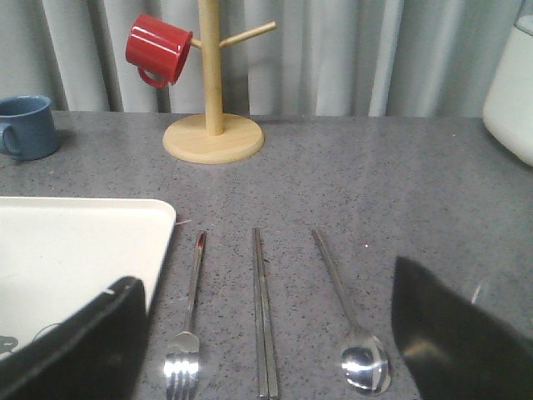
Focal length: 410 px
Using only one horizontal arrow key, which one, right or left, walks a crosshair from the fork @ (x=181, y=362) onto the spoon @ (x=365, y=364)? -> right
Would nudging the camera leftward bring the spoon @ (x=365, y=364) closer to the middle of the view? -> no
